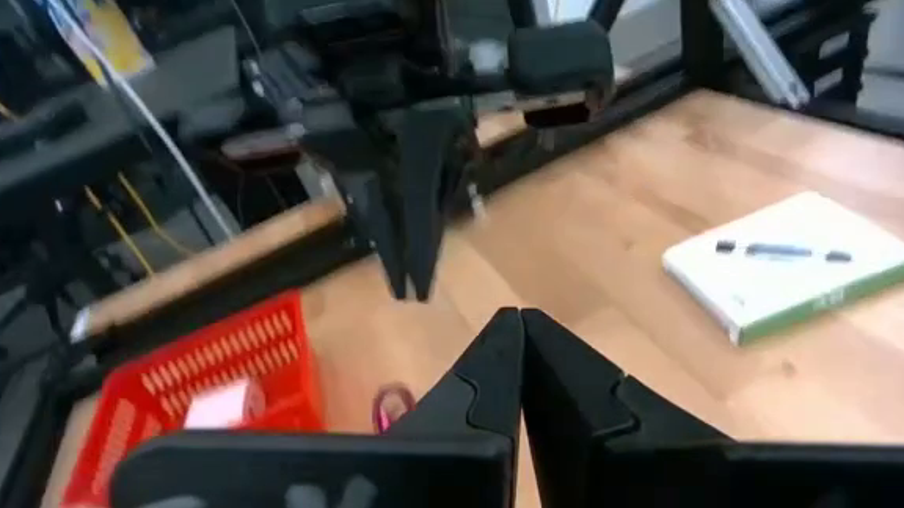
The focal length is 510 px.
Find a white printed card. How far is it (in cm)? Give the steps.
Pixel: (791, 265)
Endpoints: (696, 299), (880, 225)
Size in the image = sqrt((880 - 696)^2 + (299 - 225)^2) = 198 px
Actual size ≈ 12.6 cm
Distance from the camera = focal length * actual size / size in the image = 510 * 12.6 / 198 = 32.5 cm
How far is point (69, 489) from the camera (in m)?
0.295
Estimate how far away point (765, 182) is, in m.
0.416
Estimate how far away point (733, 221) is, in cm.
38.9
